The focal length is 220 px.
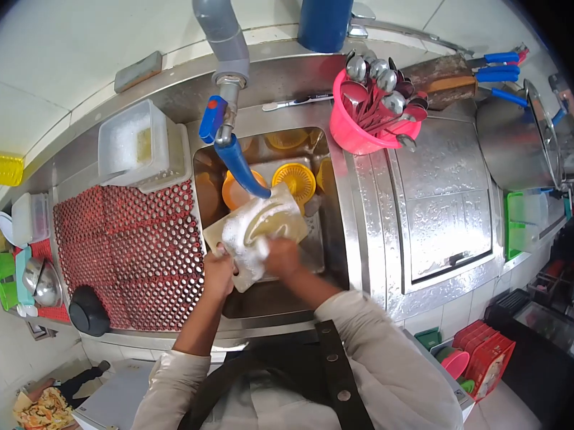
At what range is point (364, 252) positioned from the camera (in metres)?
0.461

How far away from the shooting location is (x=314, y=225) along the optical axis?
726mm

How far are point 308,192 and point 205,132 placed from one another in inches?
23.31

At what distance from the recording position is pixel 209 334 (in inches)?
12.91

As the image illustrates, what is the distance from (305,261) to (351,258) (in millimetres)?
304

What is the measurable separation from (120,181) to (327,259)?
0.631 m

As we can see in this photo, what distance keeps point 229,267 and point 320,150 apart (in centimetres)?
42.0

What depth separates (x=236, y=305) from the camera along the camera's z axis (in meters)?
0.522

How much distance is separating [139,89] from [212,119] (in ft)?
1.023

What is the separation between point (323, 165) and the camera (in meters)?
0.644

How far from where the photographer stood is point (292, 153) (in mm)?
713

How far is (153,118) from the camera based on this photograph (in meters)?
0.297

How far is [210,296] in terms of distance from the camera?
0.342 meters

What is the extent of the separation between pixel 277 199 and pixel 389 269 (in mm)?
307

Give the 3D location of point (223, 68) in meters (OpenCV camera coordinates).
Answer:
(-0.049, -0.126, 0.152)

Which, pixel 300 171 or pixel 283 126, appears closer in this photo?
pixel 283 126

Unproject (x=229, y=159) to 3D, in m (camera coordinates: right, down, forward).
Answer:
(-0.049, -0.050, 0.184)

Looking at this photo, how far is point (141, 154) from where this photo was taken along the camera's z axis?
0.336 metres

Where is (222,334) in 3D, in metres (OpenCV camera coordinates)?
(-0.159, 0.300, 0.480)
